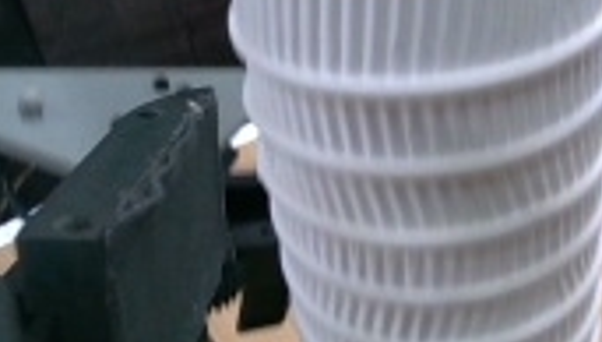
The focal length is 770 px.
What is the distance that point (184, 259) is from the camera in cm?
8.8

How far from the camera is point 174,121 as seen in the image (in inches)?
3.62

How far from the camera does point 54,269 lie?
2.83 inches

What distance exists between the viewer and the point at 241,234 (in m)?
0.242

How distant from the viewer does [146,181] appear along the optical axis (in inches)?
3.18

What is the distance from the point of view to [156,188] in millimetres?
81

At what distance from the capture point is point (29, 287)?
0.073 metres

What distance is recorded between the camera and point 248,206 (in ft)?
0.833
